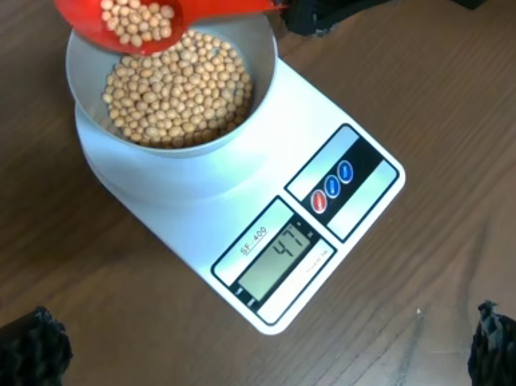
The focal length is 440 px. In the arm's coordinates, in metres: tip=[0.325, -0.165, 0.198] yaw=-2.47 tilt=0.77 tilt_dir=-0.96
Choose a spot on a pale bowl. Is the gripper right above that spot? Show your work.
Pale bowl: at (179, 168)
Going straight down, the gripper lands at: (248, 328)
Gap right in the image ≈ -0.047 m
Gap up in the image ≈ 0.097 m
Image right, in the arm's axes = (cos(yaw), sin(yaw)) = (cos(-2.47), sin(-2.47)) = (-0.783, -0.622)
Image up, in the arm's axes = (-sin(yaw), cos(yaw)) = (0.622, -0.783)
Move = gap right × image right + gap up × image up = -0.047 × (-0.783, -0.622) + 0.097 × (0.622, -0.783) = (0.097, -0.047) m
Target = tip + move = (0.325, -0.165) + (0.097, -0.047) = (0.422, -0.212) m
Length of the move = √(0.097² + (-0.047)²) = 0.108 m
Lined up (within 0.02 m)? 0.108 ≥ 0.02, so no
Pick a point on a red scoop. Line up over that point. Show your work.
Red scoop: at (118, 2)
Going straight down, the gripper lands at: (248, 328)
Gap right in the image ≈ -0.076 m
Gap up in the image ≈ 0.166 m
Image right, in the arm's axes = (cos(yaw), sin(yaw)) = (cos(-2.47), sin(-2.47)) = (-0.783, -0.622)
Image up, in the arm's axes = (-sin(yaw), cos(yaw)) = (0.622, -0.783)
Move = gap right × image right + gap up × image up = -0.076 × (-0.783, -0.622) + 0.166 × (0.622, -0.783) = (0.163, -0.083) m
Target = tip + move = (0.325, -0.165) + (0.163, -0.083) = (0.488, -0.248) m
Length of the move = √(0.163² + (-0.083)²) = 0.183 m
Lined up already (within 0.02 m)? 0.183 ≥ 0.02, so no
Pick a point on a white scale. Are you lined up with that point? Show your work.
White scale: at (354, 186)
Going straight down, the gripper lands at: (248, 328)
Gap right in the image ≈ 0.072 m
Gap up in the image ≈ 0.096 m
Image right, in the arm's axes = (cos(yaw), sin(yaw)) = (cos(-2.47), sin(-2.47)) = (-0.783, -0.622)
Image up, in the arm's axes = (-sin(yaw), cos(yaw)) = (0.622, -0.783)
Move = gap right × image right + gap up × image up = 0.072 × (-0.783, -0.622) + 0.096 × (0.622, -0.783) = (0.003, -0.120) m
Target = tip + move = (0.325, -0.165) + (0.003, -0.120) = (0.328, -0.285) m
Length of the move = √(0.003² + (-0.120)²) = 0.120 m
Lined up (within 0.02 m)? 0.120 ≥ 0.02, so no
